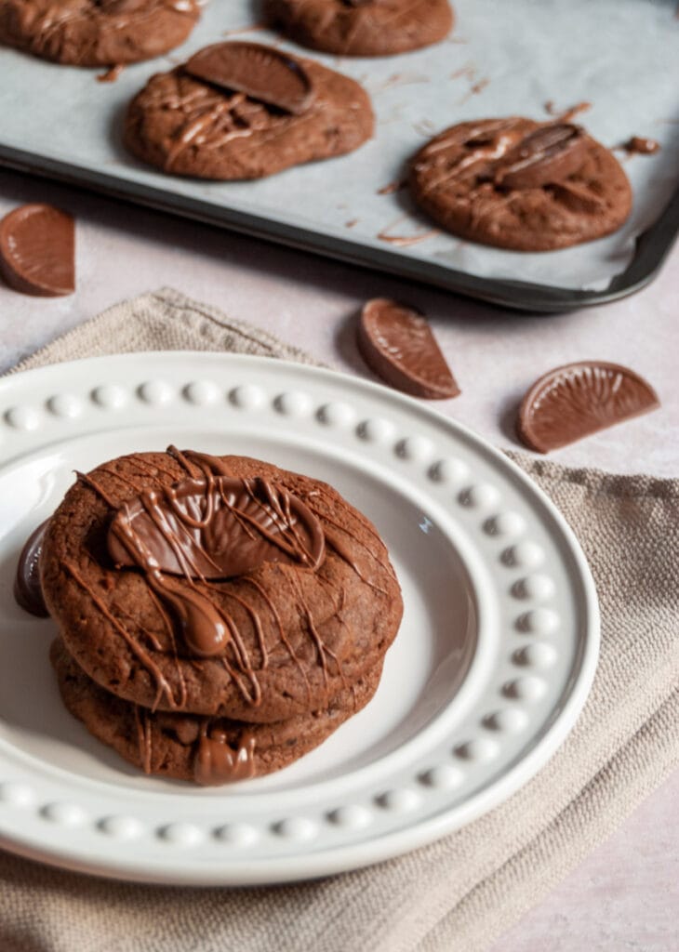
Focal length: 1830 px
How distant is the stacked chocolate cookie at column 213, row 610 from the chocolate orange wedge with ridges at column 581, row 403?
20.5 cm
How distant is the point at column 409, row 548 from the point at column 511, row 693?
6.1 cm
How distant is the point at column 105, row 402 from the point at column 663, row 458?
18.1 cm
Need to know the nearer one: the stacked chocolate cookie at column 213, row 610 or the point at column 105, row 402.
the stacked chocolate cookie at column 213, row 610
